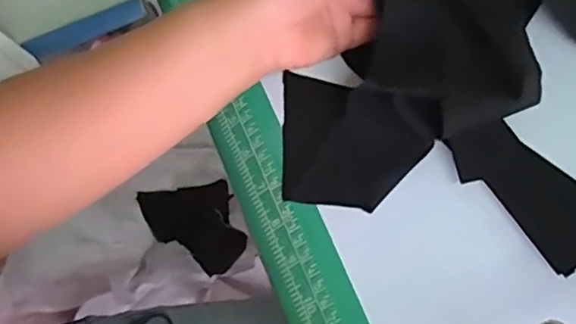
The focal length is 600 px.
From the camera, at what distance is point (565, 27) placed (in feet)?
1.279

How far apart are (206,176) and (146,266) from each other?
0.174m

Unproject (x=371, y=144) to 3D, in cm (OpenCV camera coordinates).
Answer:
(5.2, -1.1, 37.2)

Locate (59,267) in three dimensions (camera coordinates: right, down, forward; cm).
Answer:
(-35.5, 16.4, 93.9)

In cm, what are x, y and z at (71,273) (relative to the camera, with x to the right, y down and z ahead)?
(-33.7, 17.4, 93.9)

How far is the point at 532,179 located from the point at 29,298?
0.794m

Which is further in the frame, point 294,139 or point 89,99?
point 294,139

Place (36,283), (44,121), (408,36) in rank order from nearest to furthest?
1. (44,121)
2. (408,36)
3. (36,283)

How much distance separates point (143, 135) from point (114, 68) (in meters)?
0.041

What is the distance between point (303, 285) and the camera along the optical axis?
1.191 feet

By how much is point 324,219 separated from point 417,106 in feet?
0.285

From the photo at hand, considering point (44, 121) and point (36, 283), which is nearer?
point (44, 121)

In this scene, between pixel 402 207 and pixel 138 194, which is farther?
pixel 138 194

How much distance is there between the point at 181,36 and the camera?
1.069 ft

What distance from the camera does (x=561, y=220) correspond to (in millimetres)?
350

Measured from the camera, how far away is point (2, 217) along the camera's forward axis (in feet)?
1.066

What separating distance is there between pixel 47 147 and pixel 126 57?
2.51 inches

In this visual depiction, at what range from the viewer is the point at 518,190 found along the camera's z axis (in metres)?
0.355

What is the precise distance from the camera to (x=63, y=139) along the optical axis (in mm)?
325

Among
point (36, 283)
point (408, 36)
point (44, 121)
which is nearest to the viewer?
point (44, 121)

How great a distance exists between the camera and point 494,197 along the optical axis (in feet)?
1.160

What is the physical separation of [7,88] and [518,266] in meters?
0.299

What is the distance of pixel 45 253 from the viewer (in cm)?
93.9
